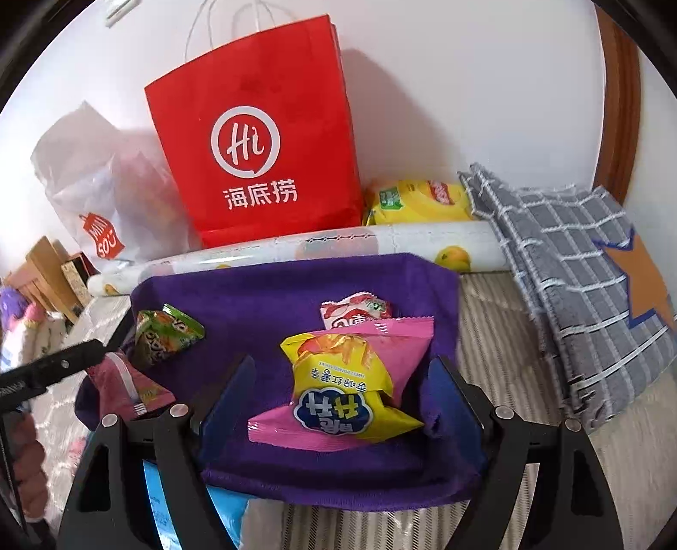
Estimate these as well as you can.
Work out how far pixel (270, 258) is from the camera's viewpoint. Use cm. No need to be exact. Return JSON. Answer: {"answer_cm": 27}
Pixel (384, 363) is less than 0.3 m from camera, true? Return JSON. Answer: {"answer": true}
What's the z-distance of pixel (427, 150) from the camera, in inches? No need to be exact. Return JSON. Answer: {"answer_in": 13}
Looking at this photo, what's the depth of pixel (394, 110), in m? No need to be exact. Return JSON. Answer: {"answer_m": 0.31}
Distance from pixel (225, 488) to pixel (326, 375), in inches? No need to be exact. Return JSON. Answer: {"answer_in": 4}
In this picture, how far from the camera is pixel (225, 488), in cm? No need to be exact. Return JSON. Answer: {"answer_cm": 10}
